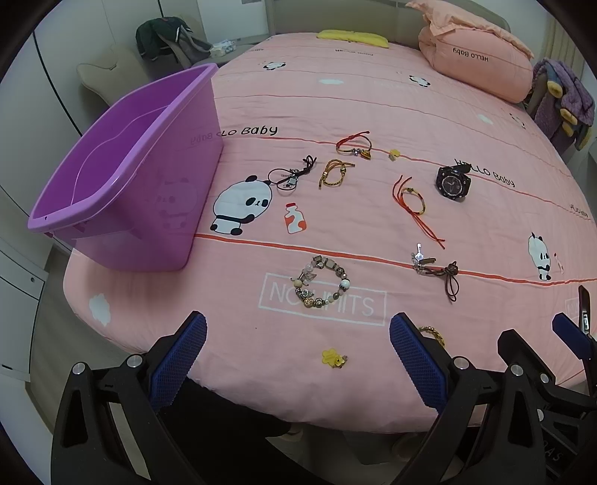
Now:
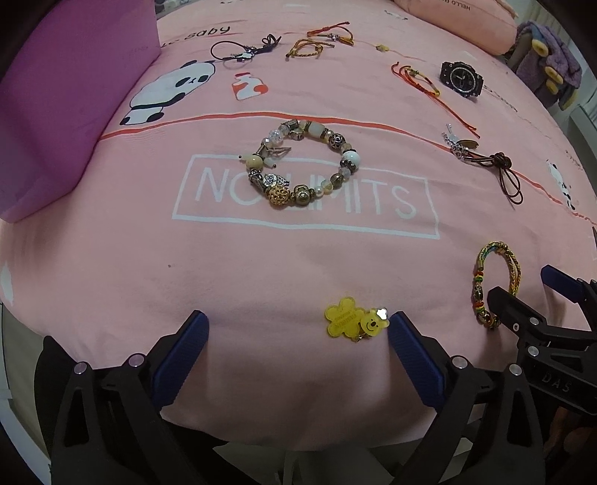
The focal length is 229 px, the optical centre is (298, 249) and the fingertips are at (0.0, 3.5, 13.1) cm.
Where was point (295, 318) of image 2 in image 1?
[309, 355]
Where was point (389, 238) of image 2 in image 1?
[356, 325]
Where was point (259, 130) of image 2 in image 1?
[300, 261]
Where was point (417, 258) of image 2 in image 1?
[368, 335]
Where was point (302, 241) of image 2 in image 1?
[316, 324]
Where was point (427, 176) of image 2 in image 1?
[388, 290]
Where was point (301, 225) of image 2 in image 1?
[317, 316]
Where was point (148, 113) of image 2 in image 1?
[230, 226]
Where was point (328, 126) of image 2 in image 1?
[337, 261]
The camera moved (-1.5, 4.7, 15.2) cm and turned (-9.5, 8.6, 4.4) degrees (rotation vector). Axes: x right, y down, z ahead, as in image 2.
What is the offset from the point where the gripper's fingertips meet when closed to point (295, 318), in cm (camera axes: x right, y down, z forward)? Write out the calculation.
In image 1: (309, 355)
Lens distortion: too large to triangulate
Estimated depth: about 10.2 cm
Right of the camera = (x - centre x) * depth / focal length = (295 - 298) * 10.2 / 229 = -0.1 cm
Down from the camera = (y - centre y) * depth / focal length = (318 - 249) * 10.2 / 229 = 3.1 cm
From the fingertips = (right, down, depth) - fingertips = (-0.1, 3.1, 10.2) - (0.0, 3.5, 13.1) = (-0.1, -0.4, -2.9) cm
Would the fingertips close on that exact spot? maybe
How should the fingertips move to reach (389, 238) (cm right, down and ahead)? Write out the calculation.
In image 1: (356, 325)
Lens distortion: small
Without the rotation = (356, 325) rotated by (9.5, -8.6, -4.4) degrees = (323, 280)
Disparity in x = 323 - 389 = -66 px
Pixels from centre = 323 - 298 = 25 px
Depth = (focal length * move right - pixels from centre * move ahead) / disparity = (229 * (-1.5) - 25 * 15.2) / (-66) = (-343.5 - 380) / (-66) = -723.5 / (-66) = 11.0 cm
Right of the camera: about 4.6 cm
Down from the camera: about -0.6 cm
From the fingertips = (right, down, depth) - fingertips = (4.6, -0.6, 11.0) - (0.0, 3.5, 13.1) = (4.6, -4.1, -2.1) cm
Would the fingertips close on that exact spot? no
